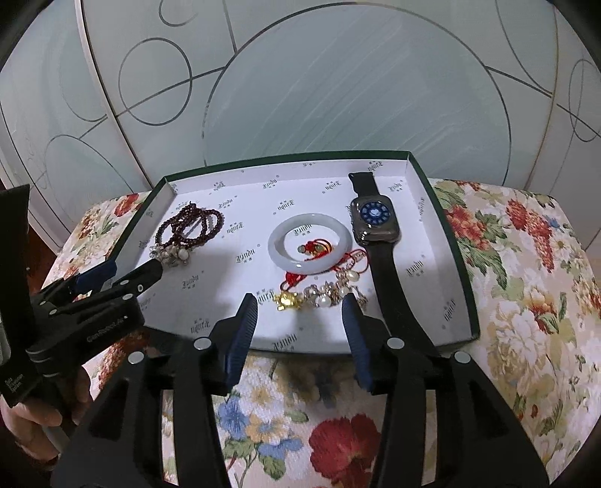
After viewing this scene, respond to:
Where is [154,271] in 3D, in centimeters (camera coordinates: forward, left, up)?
(15.6, 11.5, -2.3)

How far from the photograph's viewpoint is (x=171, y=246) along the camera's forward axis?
22.1cm

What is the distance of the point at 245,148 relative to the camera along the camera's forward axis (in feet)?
1.00

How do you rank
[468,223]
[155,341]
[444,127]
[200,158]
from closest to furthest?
[155,341], [468,223], [444,127], [200,158]

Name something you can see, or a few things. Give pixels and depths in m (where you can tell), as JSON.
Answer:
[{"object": "red-cord gold charm", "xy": [287, 298]}, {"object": "black smartwatch", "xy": [375, 218], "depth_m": 0.186}, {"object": "floral cushion", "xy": [526, 285]}, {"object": "white jade bangle", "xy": [310, 248]}, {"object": "pearl chain", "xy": [334, 291]}, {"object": "green-edged box lid", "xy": [456, 259], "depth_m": 0.139}]

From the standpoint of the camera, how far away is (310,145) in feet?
0.96

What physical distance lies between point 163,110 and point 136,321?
12.11 inches

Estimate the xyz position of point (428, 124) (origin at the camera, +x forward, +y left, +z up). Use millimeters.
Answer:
(234, -164, 152)

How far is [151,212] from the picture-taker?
257 mm

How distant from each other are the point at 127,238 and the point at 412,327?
29.6cm

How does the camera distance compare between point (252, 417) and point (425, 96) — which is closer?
point (252, 417)

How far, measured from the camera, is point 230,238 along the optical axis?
0.738 feet

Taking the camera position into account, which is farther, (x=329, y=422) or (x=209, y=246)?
(x=209, y=246)

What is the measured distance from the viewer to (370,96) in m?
0.23

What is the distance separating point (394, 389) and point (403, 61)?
0.959ft

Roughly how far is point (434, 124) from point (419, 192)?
117 mm

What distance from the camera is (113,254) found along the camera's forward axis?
0.634 ft

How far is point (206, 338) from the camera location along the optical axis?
0.08 m
